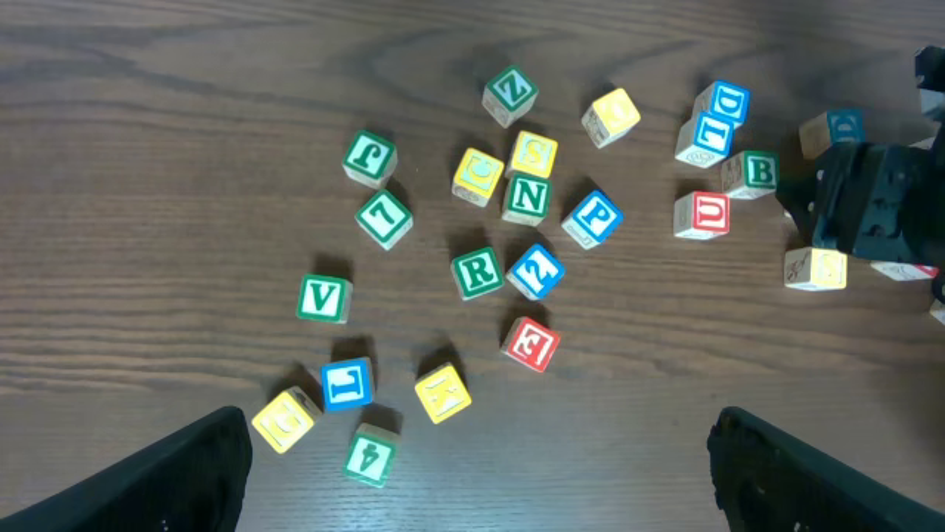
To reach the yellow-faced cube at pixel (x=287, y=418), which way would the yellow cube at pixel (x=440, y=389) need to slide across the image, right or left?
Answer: Left
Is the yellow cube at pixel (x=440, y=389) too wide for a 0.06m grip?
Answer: Nope
